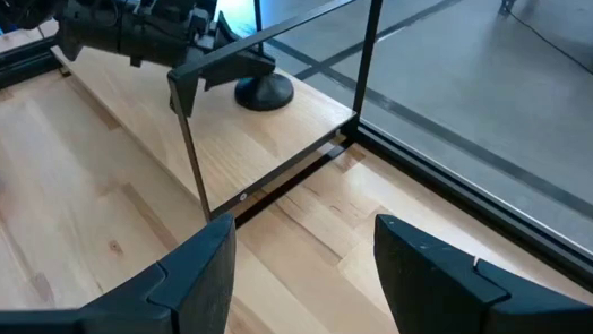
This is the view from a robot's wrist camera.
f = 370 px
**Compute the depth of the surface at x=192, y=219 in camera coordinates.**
35.6 centimetres

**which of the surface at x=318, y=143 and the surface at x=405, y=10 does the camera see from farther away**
The surface at x=405, y=10

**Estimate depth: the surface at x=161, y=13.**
32.8 centimetres

